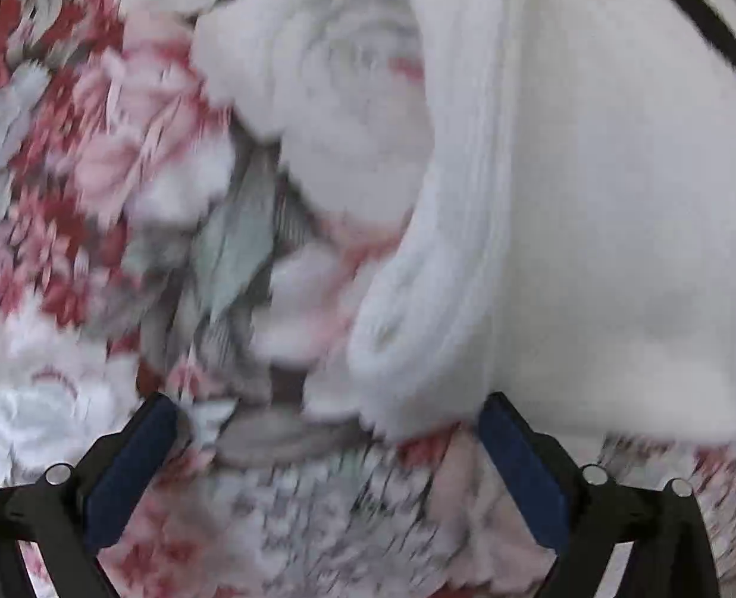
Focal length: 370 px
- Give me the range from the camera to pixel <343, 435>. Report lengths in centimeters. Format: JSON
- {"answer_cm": 10.3}
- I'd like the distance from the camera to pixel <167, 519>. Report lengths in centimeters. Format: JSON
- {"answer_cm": 9.2}
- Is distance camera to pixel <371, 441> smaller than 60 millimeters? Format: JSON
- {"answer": false}
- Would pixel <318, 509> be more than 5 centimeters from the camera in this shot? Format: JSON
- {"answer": true}
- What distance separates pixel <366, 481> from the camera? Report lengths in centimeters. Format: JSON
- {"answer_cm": 10.5}
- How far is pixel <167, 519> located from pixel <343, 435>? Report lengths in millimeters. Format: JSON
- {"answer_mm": 68}
